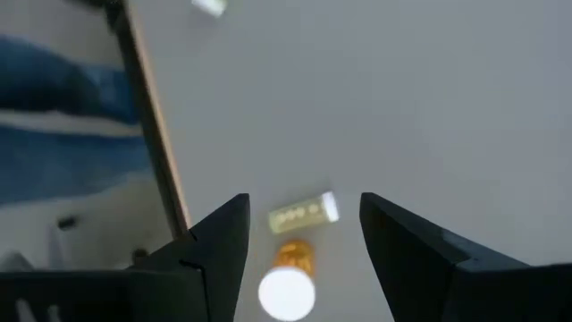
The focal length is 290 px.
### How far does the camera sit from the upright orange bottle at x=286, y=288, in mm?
It's 228 mm away.

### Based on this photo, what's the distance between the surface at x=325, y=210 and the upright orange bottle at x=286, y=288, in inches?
Close to 2.9 in.

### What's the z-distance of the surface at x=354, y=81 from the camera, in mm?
Estimated at 256 mm.

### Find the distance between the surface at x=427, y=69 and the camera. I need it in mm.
Around 244 mm.

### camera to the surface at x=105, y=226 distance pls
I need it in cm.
133.5 cm, roughly.

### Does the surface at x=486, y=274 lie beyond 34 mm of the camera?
Yes

